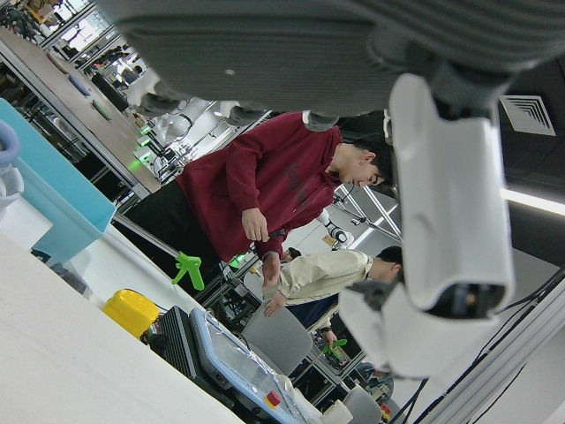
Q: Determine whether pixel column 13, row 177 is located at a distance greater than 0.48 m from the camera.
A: Yep
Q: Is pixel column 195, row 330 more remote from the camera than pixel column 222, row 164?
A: Nope
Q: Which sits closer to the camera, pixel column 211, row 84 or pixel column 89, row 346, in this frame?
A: pixel column 211, row 84
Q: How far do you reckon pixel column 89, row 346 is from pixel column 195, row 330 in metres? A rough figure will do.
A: 0.39
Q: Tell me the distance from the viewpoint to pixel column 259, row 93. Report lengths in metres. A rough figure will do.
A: 0.10
